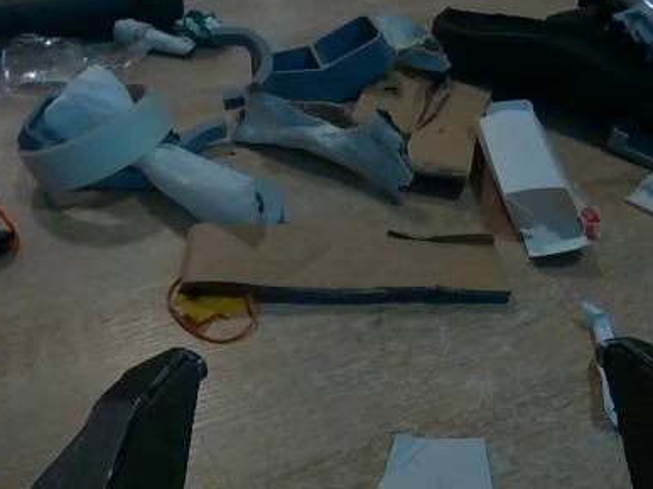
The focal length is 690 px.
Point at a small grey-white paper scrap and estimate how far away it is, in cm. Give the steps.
Pixel: (432, 478)
Opposite edges: (383, 477), (493, 481)
Apparent size = sqrt((493 - 383)^2 + (481 - 477)^2) = 110 px
Physical size ≈ 3.7 cm
Depth = focal length * physical size / apparent size = 690 * 3.7 / 110 = 23.2 cm
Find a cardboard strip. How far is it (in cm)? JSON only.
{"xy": [339, 265], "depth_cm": 31.0}
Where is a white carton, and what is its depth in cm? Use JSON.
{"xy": [532, 177], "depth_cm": 33.7}
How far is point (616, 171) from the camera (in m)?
0.386
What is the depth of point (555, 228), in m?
0.330
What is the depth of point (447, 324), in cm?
29.2
